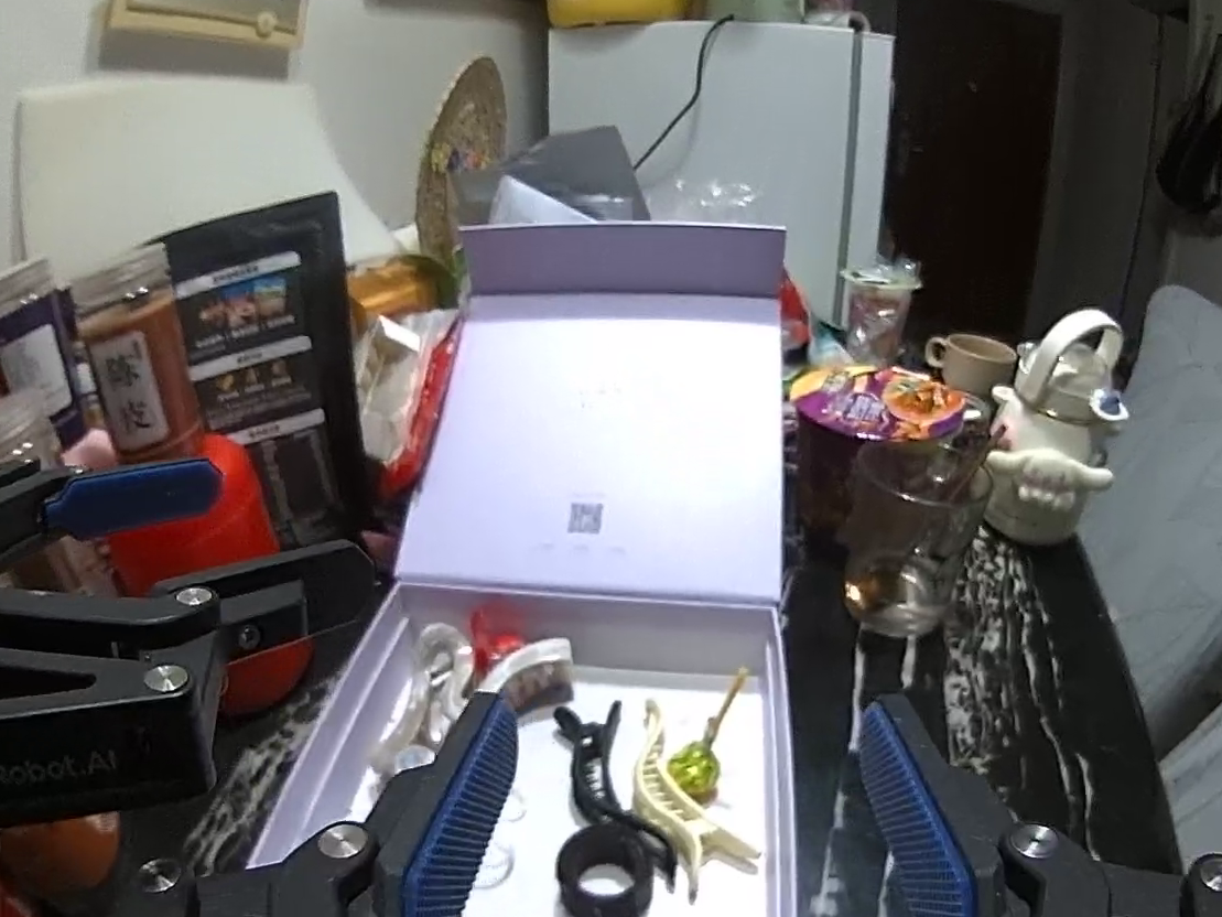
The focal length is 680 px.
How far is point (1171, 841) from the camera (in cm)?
28.0
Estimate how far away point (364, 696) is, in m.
0.325
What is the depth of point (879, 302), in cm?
72.6
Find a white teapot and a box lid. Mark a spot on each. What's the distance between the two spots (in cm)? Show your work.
White teapot: at (1061, 411), depth ≈ 44.9 cm
Box lid: at (607, 451), depth ≈ 40.3 cm
Gap in the image plane ≈ 33.0 cm
Depth gap = 44.9 - 40.3 = 4.6 cm
Total distance = sqrt(gap in the image plane^2 + depth gap^2) = sqrt(33.0^2 + 4.6^2) = 33.3 cm
